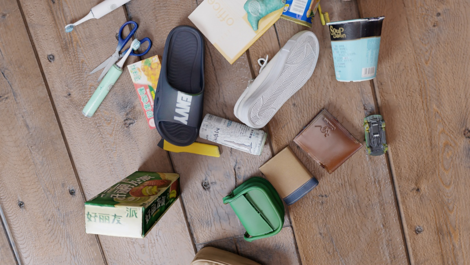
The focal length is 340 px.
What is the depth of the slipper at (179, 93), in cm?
72.6
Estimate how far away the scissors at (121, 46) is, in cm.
78.5
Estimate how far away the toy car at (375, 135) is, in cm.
73.5
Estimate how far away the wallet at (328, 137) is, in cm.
75.3
